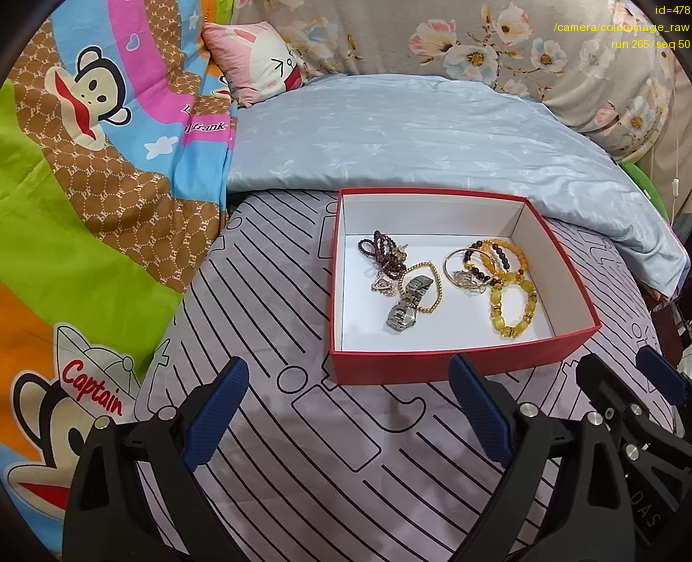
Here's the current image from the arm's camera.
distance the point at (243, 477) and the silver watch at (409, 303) 0.213 meters
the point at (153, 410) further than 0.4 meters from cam no
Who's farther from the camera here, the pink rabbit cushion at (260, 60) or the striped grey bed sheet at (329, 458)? the pink rabbit cushion
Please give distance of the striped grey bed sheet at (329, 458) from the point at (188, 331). 0.183 meters
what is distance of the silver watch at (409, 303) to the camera 0.245 meters
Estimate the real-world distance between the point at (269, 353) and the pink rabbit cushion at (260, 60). 0.856 meters
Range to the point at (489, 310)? 0.240 meters
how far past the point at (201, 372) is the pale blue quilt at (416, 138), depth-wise 0.213 meters
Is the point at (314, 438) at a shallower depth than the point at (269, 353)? yes
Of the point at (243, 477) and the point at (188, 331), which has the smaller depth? the point at (243, 477)
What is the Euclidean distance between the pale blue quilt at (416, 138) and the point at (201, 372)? 0.479 meters
